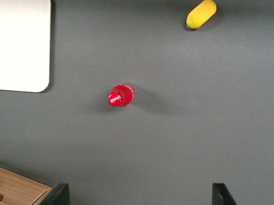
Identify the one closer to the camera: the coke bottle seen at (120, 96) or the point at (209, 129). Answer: coke bottle seen at (120, 96)
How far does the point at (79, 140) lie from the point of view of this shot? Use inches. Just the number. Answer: 27
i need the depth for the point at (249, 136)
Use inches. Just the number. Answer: 26
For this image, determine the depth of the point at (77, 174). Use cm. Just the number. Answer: 70
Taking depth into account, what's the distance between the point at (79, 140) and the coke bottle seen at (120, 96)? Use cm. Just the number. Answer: 27
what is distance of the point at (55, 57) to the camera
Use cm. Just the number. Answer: 67
